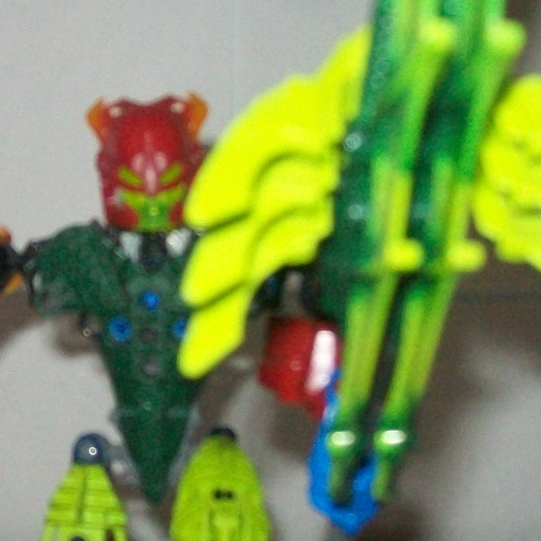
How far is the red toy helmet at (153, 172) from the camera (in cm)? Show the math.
Opposite edges: (167, 95), (167, 233)
Physical span ≈ 3.8 cm
Span in the image = 233 - 95 = 138 px
Focal length ≈ 1570 px
Depth = focal length * physical span / span in the image = 1570 * 3.8 / 138 = 43.2 cm
